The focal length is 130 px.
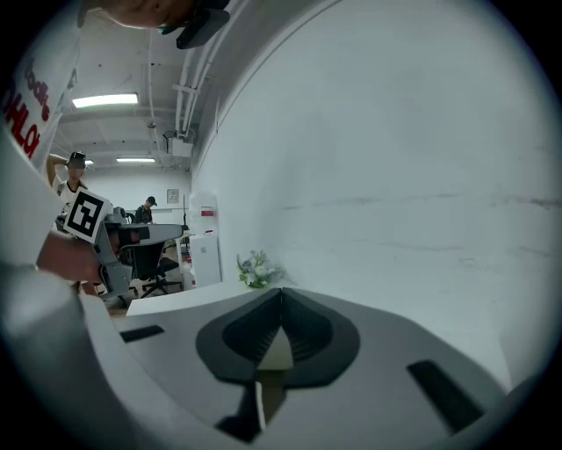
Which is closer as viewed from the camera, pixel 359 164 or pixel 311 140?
pixel 359 164

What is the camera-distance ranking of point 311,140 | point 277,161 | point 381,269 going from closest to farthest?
1. point 381,269
2. point 311,140
3. point 277,161

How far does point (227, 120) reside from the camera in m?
0.996

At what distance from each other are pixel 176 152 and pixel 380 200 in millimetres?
3913

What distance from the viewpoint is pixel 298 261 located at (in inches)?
18.41

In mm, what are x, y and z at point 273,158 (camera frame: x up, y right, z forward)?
(280, -37, 537)

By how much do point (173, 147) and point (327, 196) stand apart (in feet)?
11.705

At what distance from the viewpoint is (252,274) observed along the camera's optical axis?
1.487 ft

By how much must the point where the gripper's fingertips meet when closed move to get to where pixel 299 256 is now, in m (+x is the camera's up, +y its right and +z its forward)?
(-0.063, 0.070, 0.354)

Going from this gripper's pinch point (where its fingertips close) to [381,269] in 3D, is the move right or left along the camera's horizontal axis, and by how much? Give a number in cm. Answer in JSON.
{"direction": "right", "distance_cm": 24.2}

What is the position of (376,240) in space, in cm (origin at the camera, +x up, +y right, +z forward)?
(-3.9, 22.1, 27.2)

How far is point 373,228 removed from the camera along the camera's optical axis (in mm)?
275

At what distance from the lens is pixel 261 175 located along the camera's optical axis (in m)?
0.615

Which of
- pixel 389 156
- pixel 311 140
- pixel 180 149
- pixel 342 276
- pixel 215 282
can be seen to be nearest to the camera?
pixel 389 156

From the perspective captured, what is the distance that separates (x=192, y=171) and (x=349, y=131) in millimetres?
4458

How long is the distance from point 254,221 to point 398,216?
1.994 feet

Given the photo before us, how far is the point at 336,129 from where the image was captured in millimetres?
315

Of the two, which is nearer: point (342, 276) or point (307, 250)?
point (342, 276)

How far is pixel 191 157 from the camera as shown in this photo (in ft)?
10.625

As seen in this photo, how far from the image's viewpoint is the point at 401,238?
0.228 metres

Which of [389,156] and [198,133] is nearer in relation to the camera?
[389,156]

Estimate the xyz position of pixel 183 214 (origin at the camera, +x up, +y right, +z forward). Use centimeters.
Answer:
(29.1, -330.4, 382.7)

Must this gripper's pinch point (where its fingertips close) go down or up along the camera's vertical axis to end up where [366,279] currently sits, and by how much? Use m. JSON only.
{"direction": "down", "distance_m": 0.088}

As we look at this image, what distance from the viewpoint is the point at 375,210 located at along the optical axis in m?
0.269

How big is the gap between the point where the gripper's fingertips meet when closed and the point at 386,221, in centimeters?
28.7

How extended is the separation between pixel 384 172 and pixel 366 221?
12.2 cm

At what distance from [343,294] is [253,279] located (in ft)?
0.983
